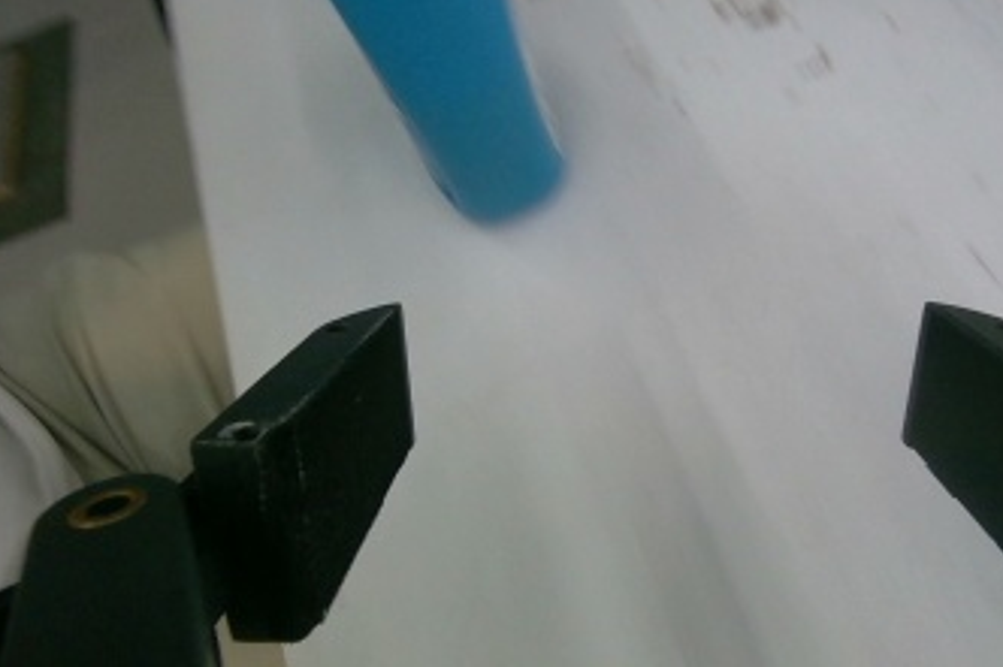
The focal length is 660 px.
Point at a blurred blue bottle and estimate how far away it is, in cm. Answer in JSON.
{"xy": [442, 64], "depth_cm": 17.2}
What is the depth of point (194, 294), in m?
0.395
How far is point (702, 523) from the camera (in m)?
0.183
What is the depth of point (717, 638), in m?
0.170
